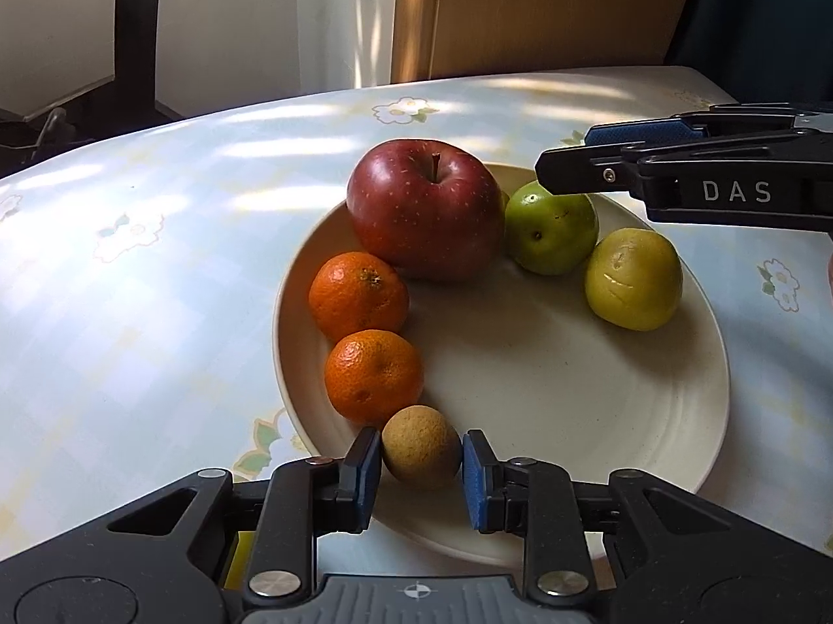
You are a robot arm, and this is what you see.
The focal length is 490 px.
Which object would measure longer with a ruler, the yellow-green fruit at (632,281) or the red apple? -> the red apple
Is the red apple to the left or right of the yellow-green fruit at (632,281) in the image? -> left
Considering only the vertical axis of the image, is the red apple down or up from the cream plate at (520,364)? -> up
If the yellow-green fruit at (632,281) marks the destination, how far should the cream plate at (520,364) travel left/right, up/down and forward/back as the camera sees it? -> right: 4.5 cm, up: 3.5 cm and back: 1.8 cm
